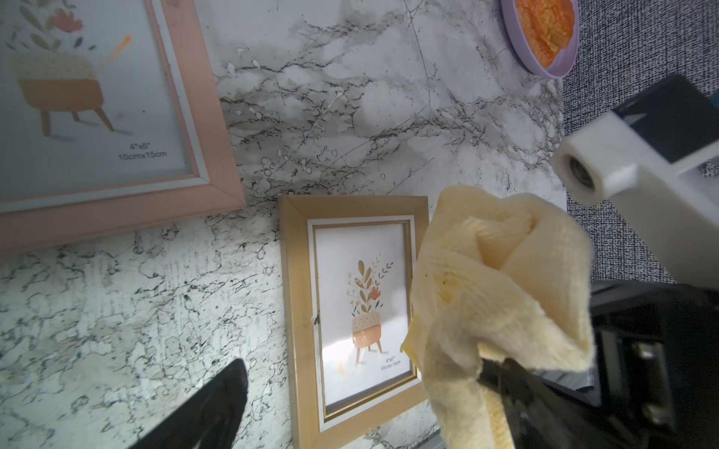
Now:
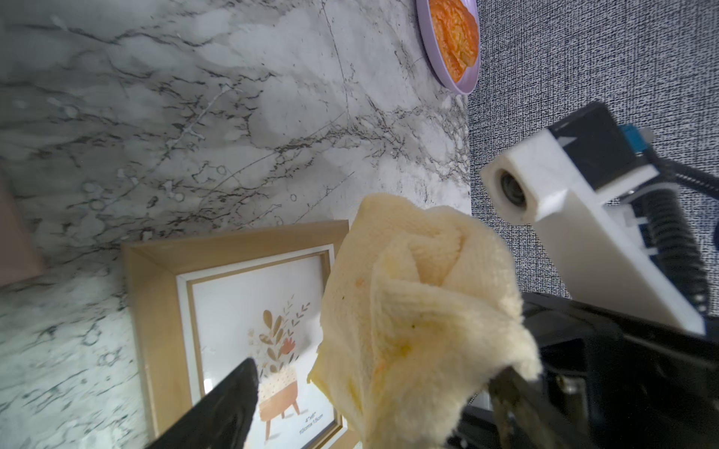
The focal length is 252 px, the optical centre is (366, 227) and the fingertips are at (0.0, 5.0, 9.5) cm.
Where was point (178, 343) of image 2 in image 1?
[306, 269]
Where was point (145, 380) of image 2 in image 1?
[286, 291]
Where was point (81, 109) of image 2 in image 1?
[263, 114]
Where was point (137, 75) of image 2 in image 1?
[290, 90]
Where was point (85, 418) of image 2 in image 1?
[255, 304]
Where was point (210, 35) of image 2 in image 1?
[331, 58]
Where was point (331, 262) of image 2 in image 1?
[412, 234]
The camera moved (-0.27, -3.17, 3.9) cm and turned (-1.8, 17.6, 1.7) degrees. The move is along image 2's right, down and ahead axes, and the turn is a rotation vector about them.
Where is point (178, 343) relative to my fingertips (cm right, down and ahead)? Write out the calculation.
Same point in image 1: (306, 269)
Lens distortion: small
Without the rotation = (306, 269) rotated by (1.8, -17.6, -1.7) degrees = (217, 269)
Disparity in y = 269 - 343 = -74 px
Pixels from centre = 269 - 227 = 42 px
Depth = (focal length * move down - pixels from centre * move ahead) / disparity = (252 * (-3.17) - 42 * 3.9) / (-74) = (-798.84 - 163.8) / (-74) = -962.64 / (-74) = 13.0 cm
Right of the camera: about -9.7 cm
Down from the camera: about 5.6 cm
From the fingertips = (right, down, depth) - fingertips = (-9.7, 5.6, 13.0) - (0.0, 5.0, 9.5) = (-9.7, 0.6, 3.5) cm
Would the fingertips close on that exact spot? no
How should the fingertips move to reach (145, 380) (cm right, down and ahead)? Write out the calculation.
Same point in image 1: (286, 291)
Lens distortion: small
Without the rotation = (286, 291) rotated by (1.8, -17.6, -1.7) degrees = (192, 296)
Disparity in y = 296 - 380 = -84 px
Pixels from centre = 296 - 227 = 69 px
Depth = (focal length * move down - pixels from centre * move ahead) / disparity = (252 * (-3.17) - 69 * 3.9) / (-84) = (-798.84 - 269.1) / (-84) = -1067.94 / (-84) = 12.7 cm
Right of the camera: about -11.2 cm
Down from the camera: about 7.2 cm
From the fingertips = (right, down, depth) - fingertips = (-11.2, 7.2, 12.7) - (0.0, 5.0, 9.5) = (-11.2, 2.2, 3.2) cm
Would the fingertips close on that exact spot? no
